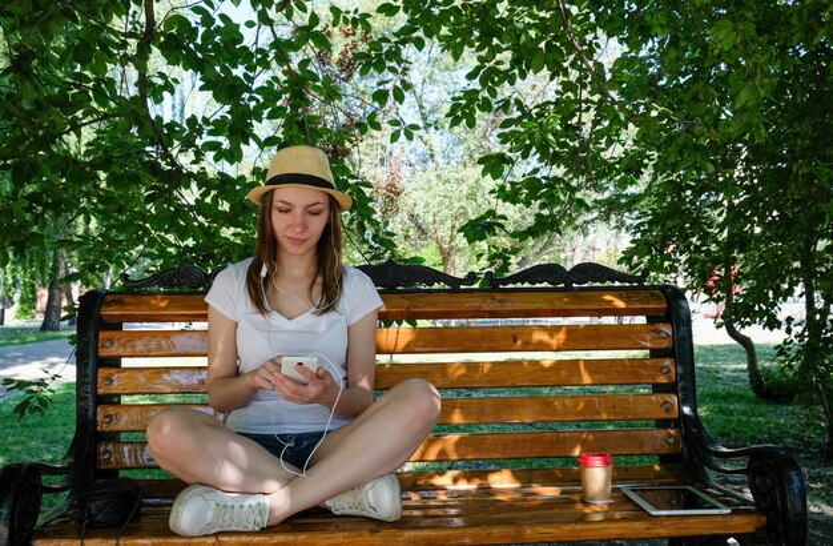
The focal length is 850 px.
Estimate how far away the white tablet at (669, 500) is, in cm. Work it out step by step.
Edge pixels: (620, 487), (731, 511)
True span ~ 38.3 cm
Apparent span = sqrt((731 - 620)**2 + (511 - 487)**2) = 114 px
Depth = focal length * true span / apparent span = 850 * 38.3 / 114 = 285.6 cm
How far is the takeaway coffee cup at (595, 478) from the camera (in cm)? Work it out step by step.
Edge pixels: (595, 452), (595, 504)
True span ~ 17.3 cm
Apparent span = 504 - 452 = 52 px
Depth = focal length * true span / apparent span = 850 * 17.3 / 52 = 282.8 cm
